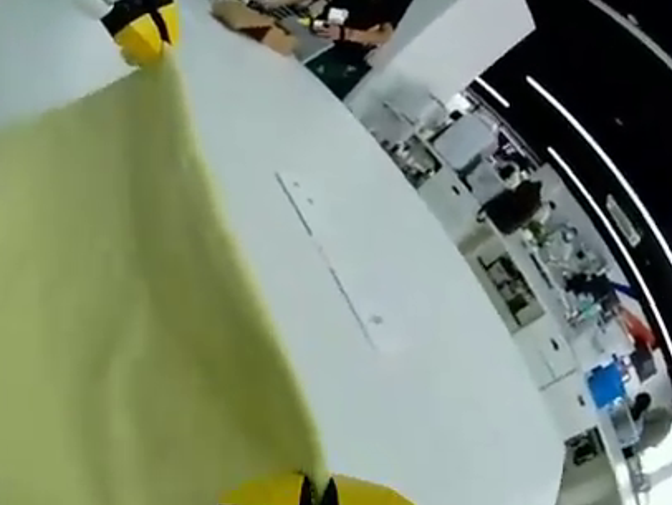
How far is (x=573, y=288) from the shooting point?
4721 mm

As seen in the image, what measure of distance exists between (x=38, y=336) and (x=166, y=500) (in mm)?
113

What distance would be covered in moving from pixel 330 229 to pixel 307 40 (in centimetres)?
121.6

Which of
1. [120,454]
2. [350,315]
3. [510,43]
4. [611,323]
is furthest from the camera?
[611,323]

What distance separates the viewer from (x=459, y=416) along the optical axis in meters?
0.415

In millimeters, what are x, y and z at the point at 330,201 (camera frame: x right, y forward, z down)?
(-8, 552, -81)

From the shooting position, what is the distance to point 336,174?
65.2 centimetres

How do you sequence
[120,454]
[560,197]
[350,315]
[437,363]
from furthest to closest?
1. [560,197]
2. [437,363]
3. [350,315]
4. [120,454]

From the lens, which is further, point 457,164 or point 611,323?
point 611,323

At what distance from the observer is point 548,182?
520.5cm

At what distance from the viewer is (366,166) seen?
2.722 feet

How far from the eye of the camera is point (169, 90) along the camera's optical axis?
19.3cm

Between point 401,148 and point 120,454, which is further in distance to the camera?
point 401,148

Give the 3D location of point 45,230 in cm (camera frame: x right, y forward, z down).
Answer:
(-17.5, 16.0, -2.2)

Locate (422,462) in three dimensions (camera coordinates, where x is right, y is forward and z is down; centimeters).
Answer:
(9.6, 31.1, 21.5)

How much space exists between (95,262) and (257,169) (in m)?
0.321

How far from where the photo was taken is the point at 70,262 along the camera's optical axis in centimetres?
16.2

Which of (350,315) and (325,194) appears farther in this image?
(325,194)

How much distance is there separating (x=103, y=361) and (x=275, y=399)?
10.5cm

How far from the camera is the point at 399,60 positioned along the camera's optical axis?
94.10 inches

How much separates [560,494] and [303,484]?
11.088ft

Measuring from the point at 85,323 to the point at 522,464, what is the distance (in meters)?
0.643

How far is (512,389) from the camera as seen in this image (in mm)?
614
